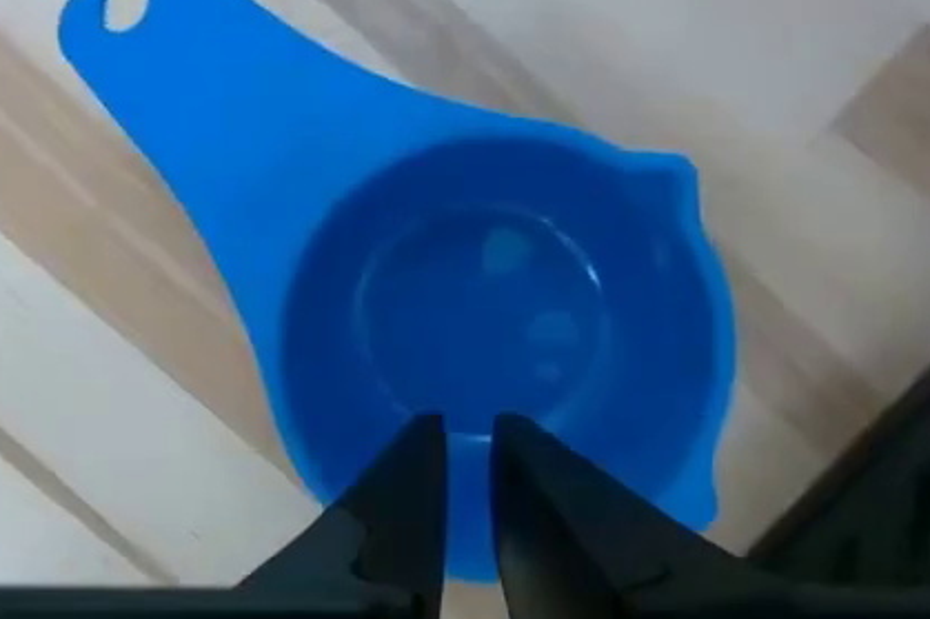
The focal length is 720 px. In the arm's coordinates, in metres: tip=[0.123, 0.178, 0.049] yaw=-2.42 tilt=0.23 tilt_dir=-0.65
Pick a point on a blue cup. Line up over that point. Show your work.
Blue cup: at (465, 254)
Where the gripper would land: (464, 387)
Error right in the picture ≈ 0.000 m
Error up in the picture ≈ 0.025 m
Picture right, in the arm's axes = (cos(yaw), sin(yaw)) = (cos(-2.42), sin(-2.42)) = (-0.751, -0.661)
Picture up, in the arm's axes = (-sin(yaw), cos(yaw)) = (0.661, -0.751)
Move = error right × picture right + error up × picture up = 0.000 × (-0.751, -0.661) + 0.025 × (0.661, -0.751) = (0.017, -0.019) m
Target = tip + move = (0.123, 0.178) + (0.017, -0.019) = (0.140, 0.159) m
Length of the move = √(0.017² + (-0.019)²) = 0.025 m
Already lined up (within 0.02 m)? 0.025 ≥ 0.02, so no
